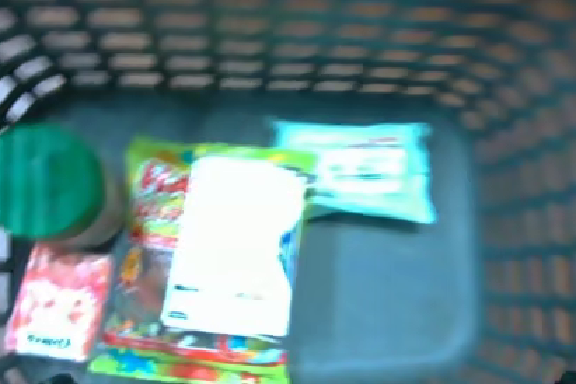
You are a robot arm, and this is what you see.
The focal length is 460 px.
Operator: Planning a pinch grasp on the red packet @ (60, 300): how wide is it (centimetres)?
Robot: Around 5.4 centimetres, I'd say.
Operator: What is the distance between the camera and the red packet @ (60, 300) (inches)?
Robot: Close to 11.8 inches.
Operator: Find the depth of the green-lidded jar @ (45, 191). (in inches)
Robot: It's about 9.9 inches away.
